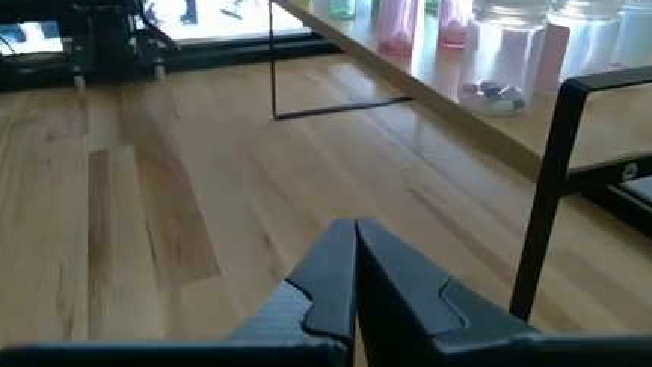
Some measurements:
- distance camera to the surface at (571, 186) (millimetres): 188
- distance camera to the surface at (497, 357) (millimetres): 44
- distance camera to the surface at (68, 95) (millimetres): 618
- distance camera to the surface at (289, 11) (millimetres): 456
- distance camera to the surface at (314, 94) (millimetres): 636
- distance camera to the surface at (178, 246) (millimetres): 367
